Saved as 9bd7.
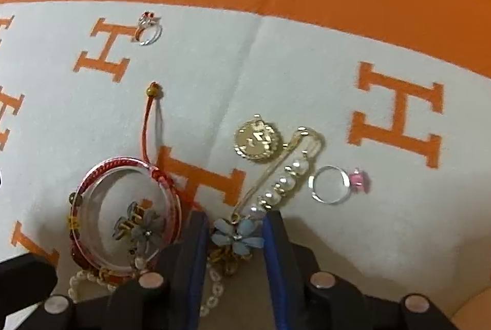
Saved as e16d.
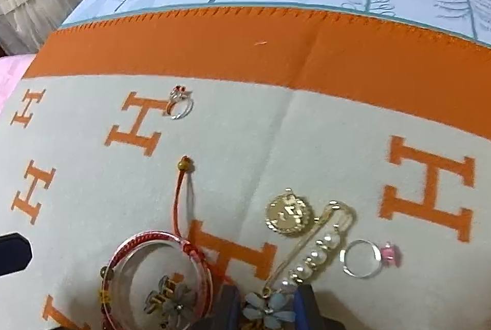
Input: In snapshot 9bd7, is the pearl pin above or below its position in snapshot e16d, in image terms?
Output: above
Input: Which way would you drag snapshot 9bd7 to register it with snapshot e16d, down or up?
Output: down
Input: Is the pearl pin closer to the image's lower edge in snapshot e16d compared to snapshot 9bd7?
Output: yes
